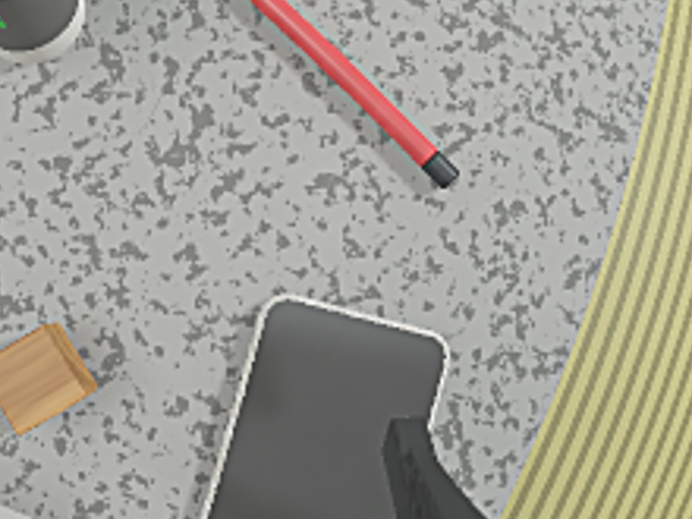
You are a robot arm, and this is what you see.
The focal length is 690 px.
In camera coordinates, the phone at (x=303, y=498) has a depth of 25.3 cm.
The estimated depth of the spot at pixel (x=300, y=180) from the camera is 26.8 cm.
A straight line from the spot at pixel (x=246, y=190) to the phone at (x=303, y=498) would be 12.1 cm long.
Seen from the camera, the pen at (x=344, y=77) lies at a depth of 26.5 cm.
A string stretched from the pen at (x=344, y=77) to the block at (x=36, y=379) would measure 16.2 cm.
Looking through the camera, the spot at pixel (x=680, y=262) is about 110.2 cm away.
Relative to the camera, the block at (x=36, y=379) sits at a depth of 21.5 cm.
